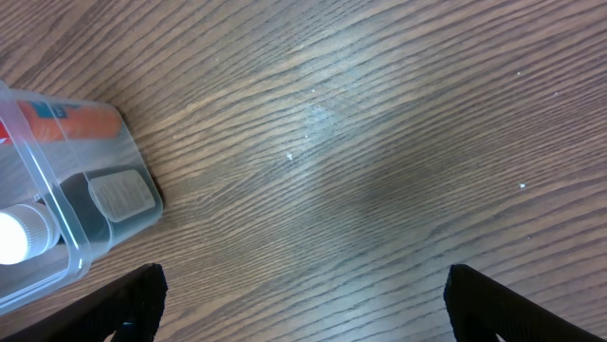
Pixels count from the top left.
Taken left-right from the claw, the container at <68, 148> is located 15.3 cm left.
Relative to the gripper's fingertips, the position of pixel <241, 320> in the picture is lower.
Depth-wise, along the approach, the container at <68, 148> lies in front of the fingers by 11.5 cm.
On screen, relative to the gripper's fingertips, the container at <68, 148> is higher.
